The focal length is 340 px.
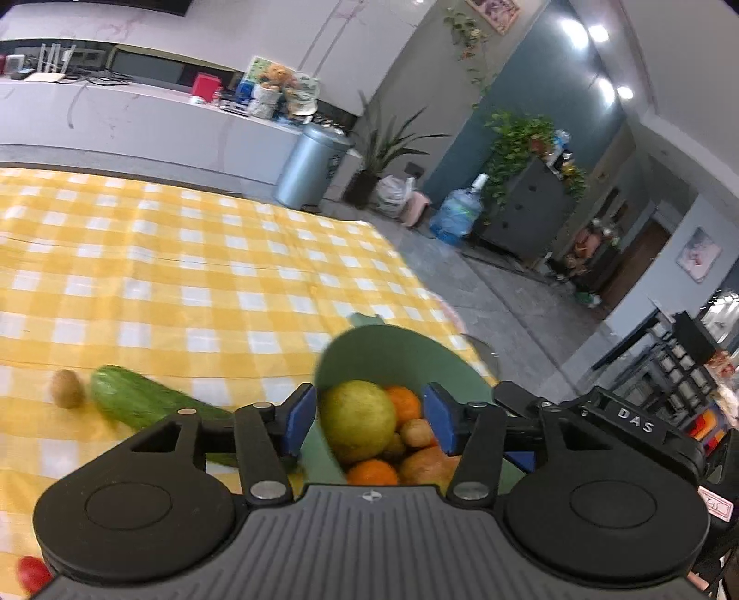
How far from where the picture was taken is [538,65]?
196.3cm

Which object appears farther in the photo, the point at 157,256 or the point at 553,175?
the point at 553,175

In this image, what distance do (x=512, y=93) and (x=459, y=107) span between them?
1.664ft

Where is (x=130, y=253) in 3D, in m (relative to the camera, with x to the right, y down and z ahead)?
(-0.255, -0.057, 0.296)

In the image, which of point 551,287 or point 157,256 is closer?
point 157,256

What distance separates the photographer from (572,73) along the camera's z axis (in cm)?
210.8

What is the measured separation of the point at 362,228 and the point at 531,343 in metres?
1.635

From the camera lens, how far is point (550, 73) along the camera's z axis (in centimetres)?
205.4

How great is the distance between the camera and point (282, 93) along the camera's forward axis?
1495 millimetres

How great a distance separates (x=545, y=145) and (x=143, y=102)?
2756 mm

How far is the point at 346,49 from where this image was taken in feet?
4.920

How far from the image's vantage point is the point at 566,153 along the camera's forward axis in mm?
2612

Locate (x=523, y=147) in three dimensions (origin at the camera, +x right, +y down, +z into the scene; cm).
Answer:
(116.8, -123.4, 227.9)

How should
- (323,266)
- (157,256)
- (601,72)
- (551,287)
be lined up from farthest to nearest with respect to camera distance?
1. (551,287)
2. (601,72)
3. (323,266)
4. (157,256)

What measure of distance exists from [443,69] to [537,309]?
1.920 meters

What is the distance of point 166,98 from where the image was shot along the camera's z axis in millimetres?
1100

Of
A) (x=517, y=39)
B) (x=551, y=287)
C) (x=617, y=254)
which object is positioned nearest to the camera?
(x=517, y=39)

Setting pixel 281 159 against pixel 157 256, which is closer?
pixel 157 256

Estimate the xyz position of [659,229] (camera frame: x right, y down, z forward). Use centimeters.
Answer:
(437.5, -117.8, 377.4)

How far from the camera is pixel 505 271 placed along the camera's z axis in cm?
282.7

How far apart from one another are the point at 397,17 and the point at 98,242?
2007 millimetres

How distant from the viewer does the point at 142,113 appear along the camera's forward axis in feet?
3.548

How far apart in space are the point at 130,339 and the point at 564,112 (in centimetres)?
341.3
